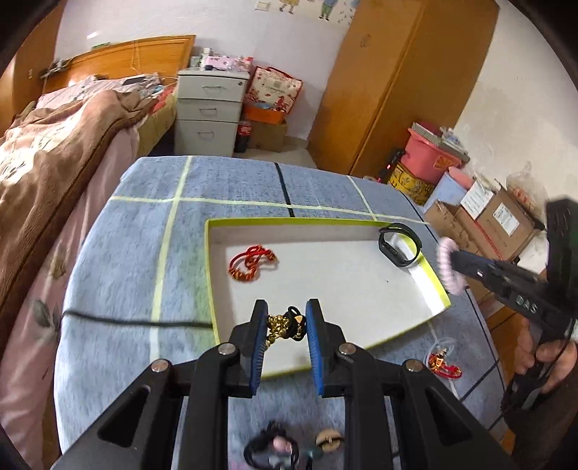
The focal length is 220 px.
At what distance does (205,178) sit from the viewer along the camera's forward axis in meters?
0.306

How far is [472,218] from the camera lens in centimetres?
72.5

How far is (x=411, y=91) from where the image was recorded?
752mm

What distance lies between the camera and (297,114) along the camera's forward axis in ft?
5.093

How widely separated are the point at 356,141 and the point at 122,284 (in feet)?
3.888

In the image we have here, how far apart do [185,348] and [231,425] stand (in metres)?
0.072

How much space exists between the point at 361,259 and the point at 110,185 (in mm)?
613

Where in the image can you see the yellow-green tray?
[213, 289]

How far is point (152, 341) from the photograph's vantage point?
145 mm

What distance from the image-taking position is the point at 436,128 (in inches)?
33.04

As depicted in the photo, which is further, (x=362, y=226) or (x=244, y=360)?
(x=362, y=226)

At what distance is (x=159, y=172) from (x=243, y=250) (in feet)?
0.645

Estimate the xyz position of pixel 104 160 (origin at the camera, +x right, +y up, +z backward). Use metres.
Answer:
(-0.488, 0.239, -0.414)

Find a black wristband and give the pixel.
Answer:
(399,244)

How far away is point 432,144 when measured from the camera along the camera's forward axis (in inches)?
31.19

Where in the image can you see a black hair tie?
(285, 325)

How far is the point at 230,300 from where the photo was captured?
0.193m

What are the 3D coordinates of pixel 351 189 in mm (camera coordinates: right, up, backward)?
(125, 113, -396)

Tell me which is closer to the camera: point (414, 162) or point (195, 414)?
point (195, 414)

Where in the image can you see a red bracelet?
(249, 265)

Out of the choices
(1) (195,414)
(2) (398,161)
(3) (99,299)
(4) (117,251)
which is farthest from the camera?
(2) (398,161)
